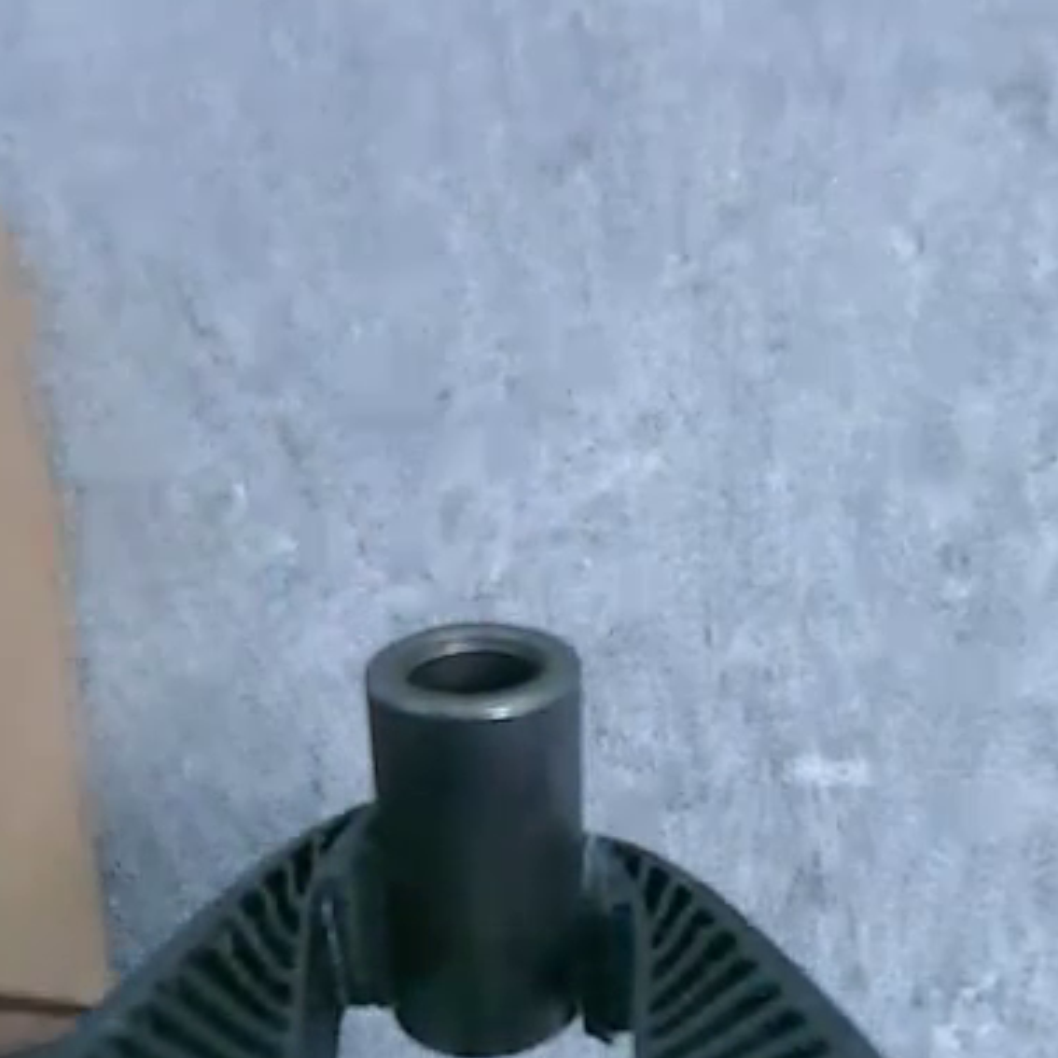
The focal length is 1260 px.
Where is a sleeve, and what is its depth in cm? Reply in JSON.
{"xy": [471, 765], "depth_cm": 10.8}
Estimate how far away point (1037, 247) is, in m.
0.227
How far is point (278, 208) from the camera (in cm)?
24.4
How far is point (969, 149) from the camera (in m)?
0.235
